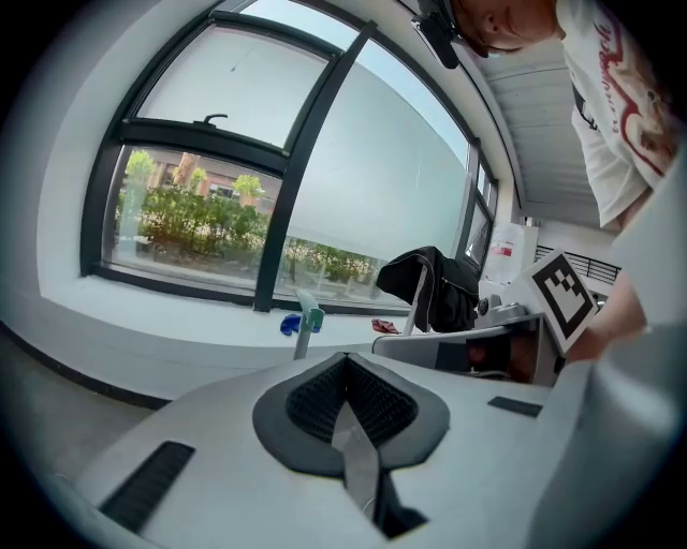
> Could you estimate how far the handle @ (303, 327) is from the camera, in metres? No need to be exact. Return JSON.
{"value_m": 0.23}
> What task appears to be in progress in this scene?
A person appears to be operating or handling a gripper device beside a window, although the exact goal is unclear.
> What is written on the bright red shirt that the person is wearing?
The shirt is white, not bright red.
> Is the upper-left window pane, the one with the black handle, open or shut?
The upper-left window pane appears to be shut.
